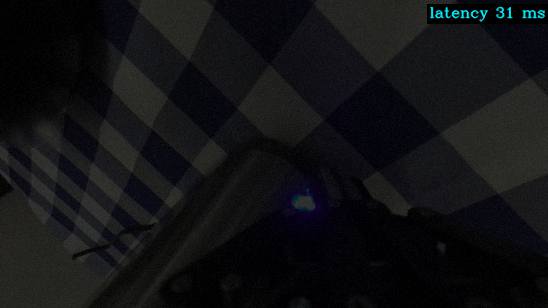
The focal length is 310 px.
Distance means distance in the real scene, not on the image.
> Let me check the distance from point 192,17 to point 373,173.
14 cm.
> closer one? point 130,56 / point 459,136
Point 459,136.
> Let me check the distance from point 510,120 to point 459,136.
2 cm.
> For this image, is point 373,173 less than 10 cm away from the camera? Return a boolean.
False
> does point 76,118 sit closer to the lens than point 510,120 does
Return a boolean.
False
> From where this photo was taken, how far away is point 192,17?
19 cm.
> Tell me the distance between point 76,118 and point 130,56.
13 cm.
